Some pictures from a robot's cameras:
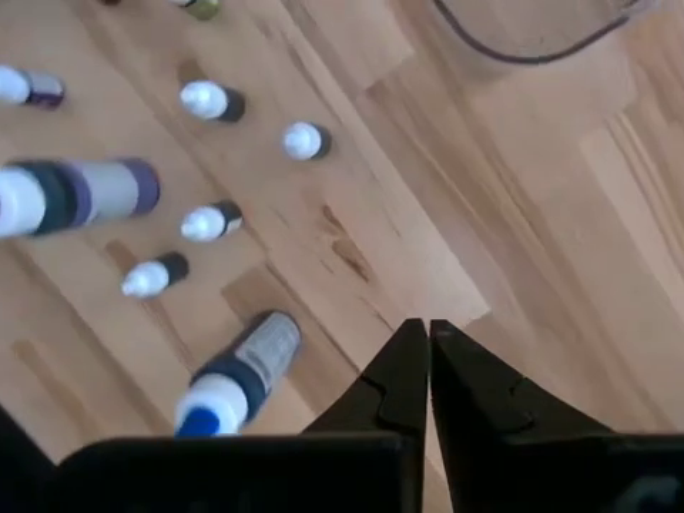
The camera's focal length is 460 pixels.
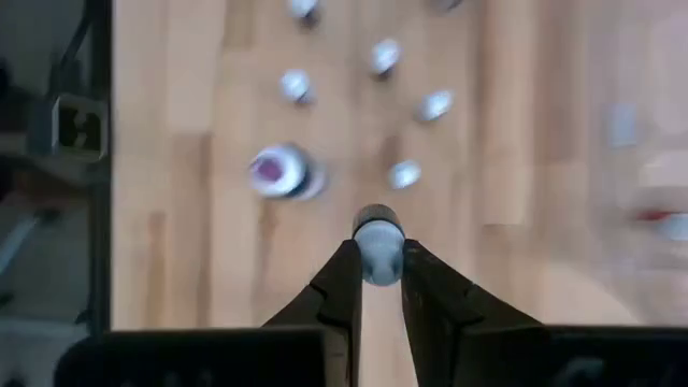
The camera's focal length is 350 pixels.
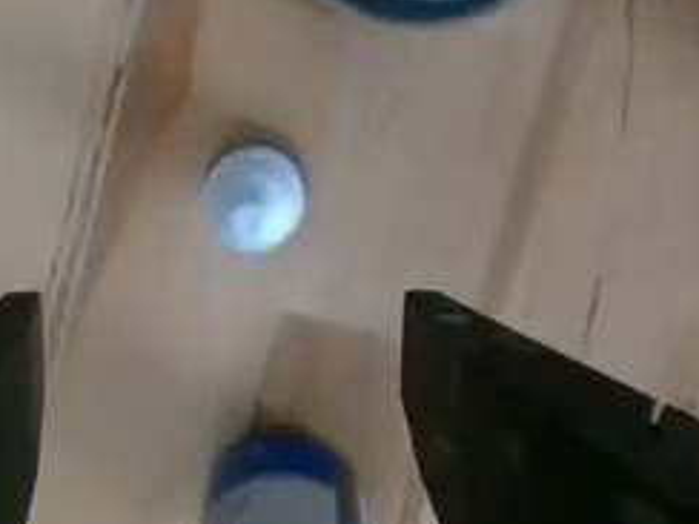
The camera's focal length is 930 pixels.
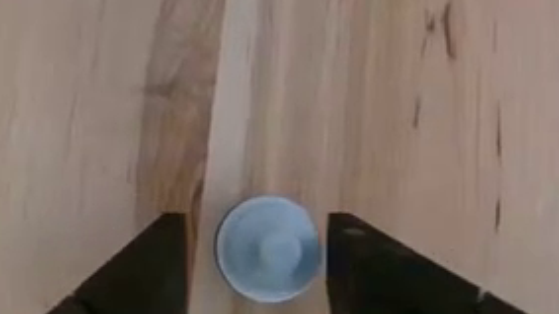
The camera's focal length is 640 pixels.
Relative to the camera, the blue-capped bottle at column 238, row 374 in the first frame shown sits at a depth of 221 mm.
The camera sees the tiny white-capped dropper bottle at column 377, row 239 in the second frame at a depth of 103 mm.
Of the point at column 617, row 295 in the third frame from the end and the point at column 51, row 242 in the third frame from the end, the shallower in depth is the point at column 617, row 295 in the third frame from the end.
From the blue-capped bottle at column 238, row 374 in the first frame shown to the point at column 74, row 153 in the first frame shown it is 172 mm.
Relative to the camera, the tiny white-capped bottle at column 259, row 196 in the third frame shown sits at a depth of 155 mm.
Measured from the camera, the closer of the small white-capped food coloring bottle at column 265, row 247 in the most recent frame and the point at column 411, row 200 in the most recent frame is the small white-capped food coloring bottle at column 265, row 247 in the most recent frame.
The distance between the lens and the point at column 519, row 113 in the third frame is 194 mm.
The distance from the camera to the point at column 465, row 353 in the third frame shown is 93 mm.
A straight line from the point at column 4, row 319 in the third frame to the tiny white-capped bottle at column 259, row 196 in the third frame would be 68 mm long.
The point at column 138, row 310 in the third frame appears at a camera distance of 200 mm.
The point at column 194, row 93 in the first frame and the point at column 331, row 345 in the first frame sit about 160 mm from each other.
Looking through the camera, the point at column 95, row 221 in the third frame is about 193 mm away.
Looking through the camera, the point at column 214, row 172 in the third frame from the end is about 302 mm away.
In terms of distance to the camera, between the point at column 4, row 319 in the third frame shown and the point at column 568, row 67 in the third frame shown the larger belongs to the point at column 568, row 67 in the third frame shown.
